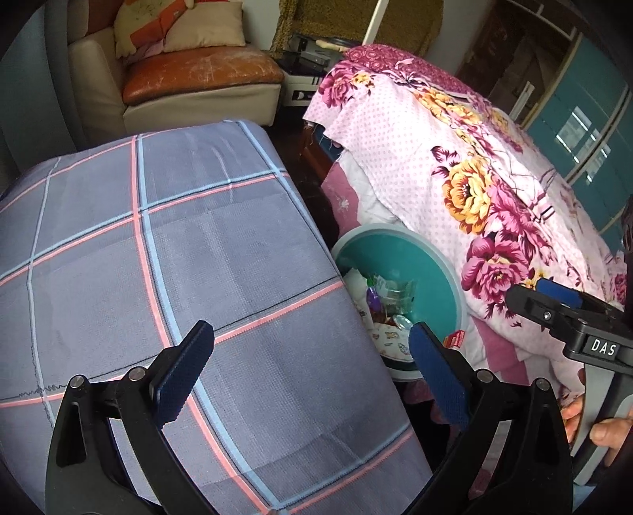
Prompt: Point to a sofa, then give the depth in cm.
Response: (190, 79), 61 centimeters

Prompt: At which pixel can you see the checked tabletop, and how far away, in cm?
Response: (157, 238), 20 centimeters

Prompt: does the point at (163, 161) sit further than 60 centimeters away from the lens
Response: nope

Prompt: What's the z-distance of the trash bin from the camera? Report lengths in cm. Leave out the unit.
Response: 39

